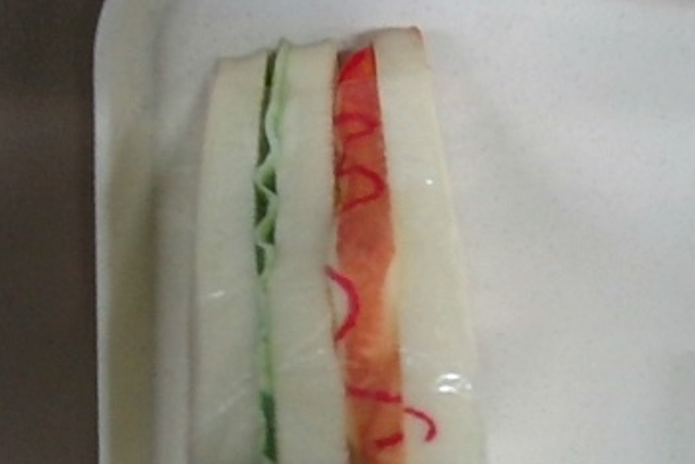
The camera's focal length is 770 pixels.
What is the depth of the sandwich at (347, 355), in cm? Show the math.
Real size ≈ 4.7 cm
Edges: (197, 355), (474, 355)
Apparent size = 474 − 197 = 277 px
Depth = focal length × real size / apparent size = 770 × 4.7 / 277 = 13.1 cm
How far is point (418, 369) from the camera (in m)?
0.125
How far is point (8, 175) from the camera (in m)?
0.180
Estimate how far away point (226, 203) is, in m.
0.142
